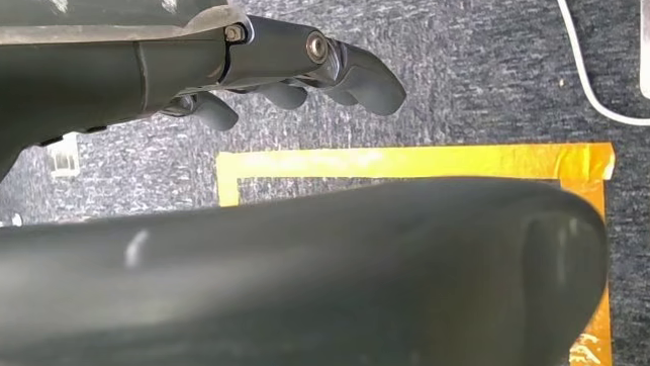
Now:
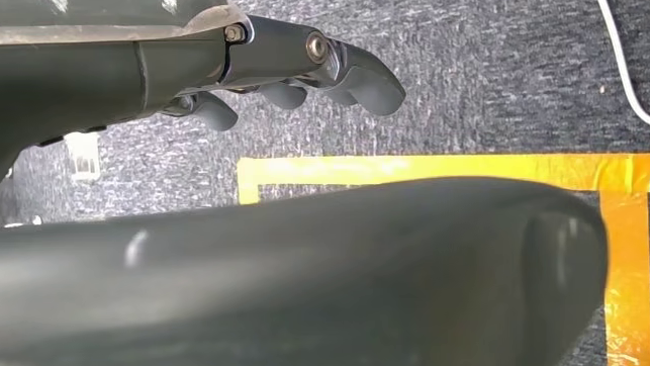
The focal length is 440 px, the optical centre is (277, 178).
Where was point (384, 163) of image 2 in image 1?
[360, 155]
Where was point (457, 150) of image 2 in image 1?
[428, 141]
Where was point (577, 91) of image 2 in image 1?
[539, 84]
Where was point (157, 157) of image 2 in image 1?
[136, 152]
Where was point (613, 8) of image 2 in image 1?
[570, 5]
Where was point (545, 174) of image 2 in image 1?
[510, 164]
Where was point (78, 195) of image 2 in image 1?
[58, 192]
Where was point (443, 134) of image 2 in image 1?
[414, 127]
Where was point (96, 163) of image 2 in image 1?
[76, 159]
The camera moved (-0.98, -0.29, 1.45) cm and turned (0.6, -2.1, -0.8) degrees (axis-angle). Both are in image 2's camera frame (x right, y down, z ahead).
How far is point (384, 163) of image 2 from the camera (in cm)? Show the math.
Match in image 1: (360, 155)
Lens distortion: small
With the camera's turn undone = (360, 155) rotated by (-0.6, 2.1, 0.8) degrees = (377, 161)
Shift in x = 377 − 384 = -7 px, too small to triangulate
Estimated depth ≈ 64.1 cm
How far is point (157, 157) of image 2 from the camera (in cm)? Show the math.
Match in image 1: (136, 152)
Lens distortion: small
With the camera's turn undone = (136, 152) rotated by (-0.6, 2.1, 0.8) degrees = (154, 155)
Shift in x = 154 − 157 = -3 px, too small to triangulate
Estimated depth ≈ 90.5 cm
